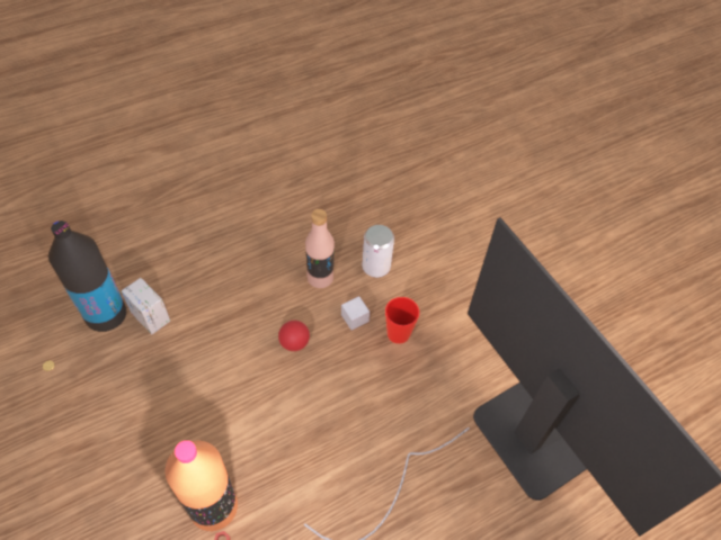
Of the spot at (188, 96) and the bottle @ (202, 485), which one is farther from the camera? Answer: the spot at (188, 96)
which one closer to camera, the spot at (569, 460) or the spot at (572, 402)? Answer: the spot at (572, 402)
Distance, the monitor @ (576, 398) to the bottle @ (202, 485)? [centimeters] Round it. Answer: about 63cm
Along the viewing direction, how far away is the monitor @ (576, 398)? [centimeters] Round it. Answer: about 120cm
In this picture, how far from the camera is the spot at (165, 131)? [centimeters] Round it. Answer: about 186cm
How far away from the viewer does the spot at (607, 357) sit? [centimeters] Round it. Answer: about 107cm
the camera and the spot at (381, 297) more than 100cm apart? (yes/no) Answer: yes
